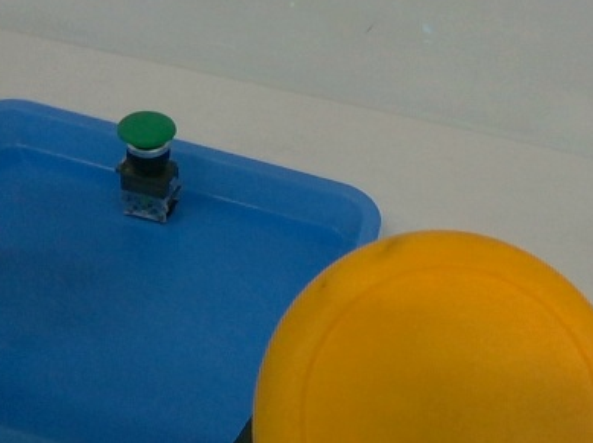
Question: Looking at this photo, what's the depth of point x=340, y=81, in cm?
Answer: In this image, the depth of point x=340, y=81 is roughly 62.8 centimeters.

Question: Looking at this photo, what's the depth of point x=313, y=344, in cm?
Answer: In this image, the depth of point x=313, y=344 is roughly 6.5 centimeters.

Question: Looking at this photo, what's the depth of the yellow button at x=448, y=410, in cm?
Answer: In this image, the depth of the yellow button at x=448, y=410 is roughly 6.2 centimeters.

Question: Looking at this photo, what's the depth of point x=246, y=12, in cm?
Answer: In this image, the depth of point x=246, y=12 is roughly 61.5 centimeters.

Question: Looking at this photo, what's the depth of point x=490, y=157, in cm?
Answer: In this image, the depth of point x=490, y=157 is roughly 57.7 centimeters.

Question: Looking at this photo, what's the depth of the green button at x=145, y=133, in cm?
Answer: In this image, the depth of the green button at x=145, y=133 is roughly 41.0 centimeters.

